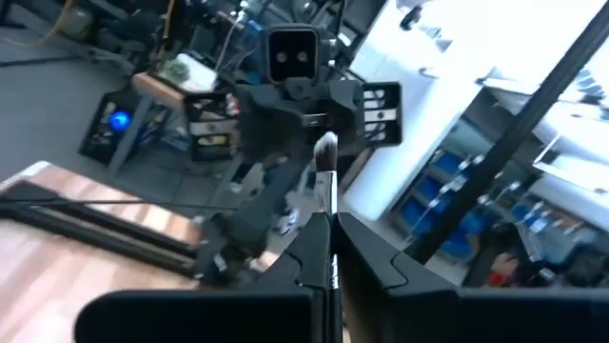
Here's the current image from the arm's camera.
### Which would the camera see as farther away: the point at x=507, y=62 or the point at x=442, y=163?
the point at x=442, y=163

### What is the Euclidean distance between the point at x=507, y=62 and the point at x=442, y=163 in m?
1.91 m

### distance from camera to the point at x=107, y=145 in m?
2.24 m

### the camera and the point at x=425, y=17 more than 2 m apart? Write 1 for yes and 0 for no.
1

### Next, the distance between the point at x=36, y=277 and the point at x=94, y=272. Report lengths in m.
0.07 m

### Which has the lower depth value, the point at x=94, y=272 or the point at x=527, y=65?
the point at x=94, y=272

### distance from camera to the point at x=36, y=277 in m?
0.42 m

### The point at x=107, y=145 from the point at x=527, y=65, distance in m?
4.38 m

